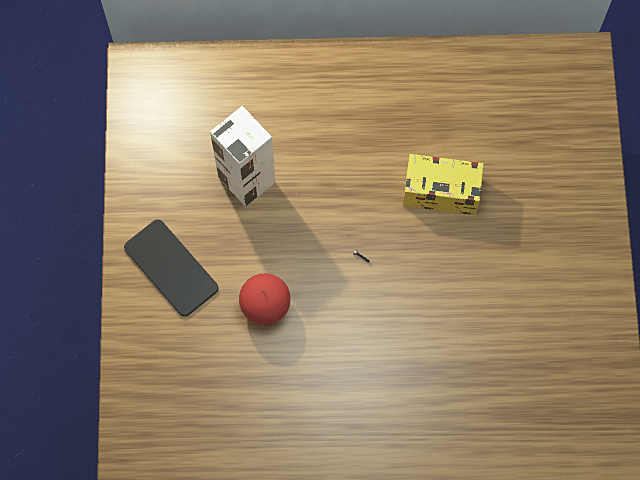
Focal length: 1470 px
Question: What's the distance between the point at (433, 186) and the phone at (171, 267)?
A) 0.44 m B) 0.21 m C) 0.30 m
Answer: A

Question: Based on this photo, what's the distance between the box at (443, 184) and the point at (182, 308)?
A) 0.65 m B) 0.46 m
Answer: B

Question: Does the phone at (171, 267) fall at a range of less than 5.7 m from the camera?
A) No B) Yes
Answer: B

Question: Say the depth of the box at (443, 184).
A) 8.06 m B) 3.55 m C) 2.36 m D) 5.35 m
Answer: C

